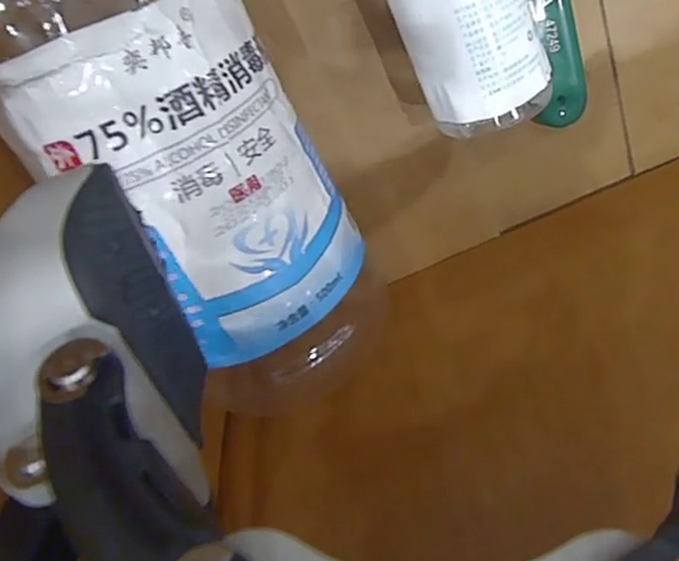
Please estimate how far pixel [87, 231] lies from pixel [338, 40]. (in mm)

Straight line: 124 millimeters.

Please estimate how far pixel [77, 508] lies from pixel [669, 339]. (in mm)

Straight line: 165 millimeters.

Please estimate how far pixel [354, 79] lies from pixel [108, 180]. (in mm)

Straight line: 113 millimeters.

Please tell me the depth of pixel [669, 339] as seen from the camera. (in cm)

Its depth is about 17.8 centimeters.

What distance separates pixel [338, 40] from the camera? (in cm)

Estimated at 19.7 centimeters.

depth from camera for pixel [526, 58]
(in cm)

The camera is 17.8 centimeters from pixel [526, 58].

